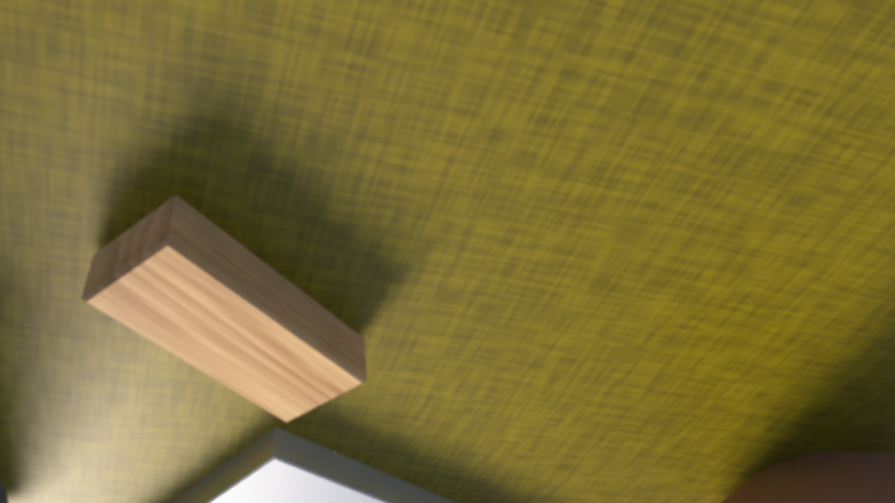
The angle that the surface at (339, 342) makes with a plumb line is 0 degrees.
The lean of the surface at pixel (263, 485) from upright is 90 degrees.
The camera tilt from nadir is 45 degrees.
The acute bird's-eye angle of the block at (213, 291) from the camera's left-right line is 56 degrees.
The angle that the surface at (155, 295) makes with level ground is 0 degrees.
